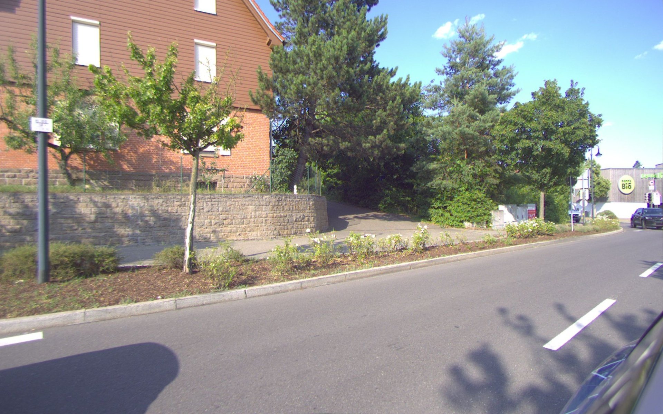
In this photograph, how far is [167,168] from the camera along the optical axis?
46.8 feet

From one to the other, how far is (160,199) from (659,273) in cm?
1368

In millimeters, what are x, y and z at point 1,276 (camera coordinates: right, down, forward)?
(-5207, 1138, 5488)

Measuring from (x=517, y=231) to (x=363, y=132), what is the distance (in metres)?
7.95

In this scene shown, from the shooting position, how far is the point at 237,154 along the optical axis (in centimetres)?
1554

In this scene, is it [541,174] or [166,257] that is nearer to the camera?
[166,257]

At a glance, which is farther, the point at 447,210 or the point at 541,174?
the point at 447,210

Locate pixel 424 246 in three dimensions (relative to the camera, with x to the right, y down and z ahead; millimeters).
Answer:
(2810, 1194, 9832)

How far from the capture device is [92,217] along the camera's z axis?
10591 mm

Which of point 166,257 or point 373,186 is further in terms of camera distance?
point 373,186

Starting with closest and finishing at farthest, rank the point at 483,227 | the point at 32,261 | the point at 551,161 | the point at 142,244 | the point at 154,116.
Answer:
the point at 154,116
the point at 32,261
the point at 142,244
the point at 551,161
the point at 483,227

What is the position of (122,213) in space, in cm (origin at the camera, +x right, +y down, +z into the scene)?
(-653, 30, 1094)

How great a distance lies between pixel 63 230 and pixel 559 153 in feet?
61.5

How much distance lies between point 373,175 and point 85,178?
20.6 m

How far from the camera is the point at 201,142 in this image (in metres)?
6.15

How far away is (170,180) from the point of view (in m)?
14.2

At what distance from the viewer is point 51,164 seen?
12591mm

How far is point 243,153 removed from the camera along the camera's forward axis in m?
15.7

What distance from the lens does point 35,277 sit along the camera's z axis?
5627mm

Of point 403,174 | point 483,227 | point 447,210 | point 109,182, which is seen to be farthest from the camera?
point 403,174

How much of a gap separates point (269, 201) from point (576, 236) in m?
13.9

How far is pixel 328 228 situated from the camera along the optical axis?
16.4m

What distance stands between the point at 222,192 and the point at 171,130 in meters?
6.75
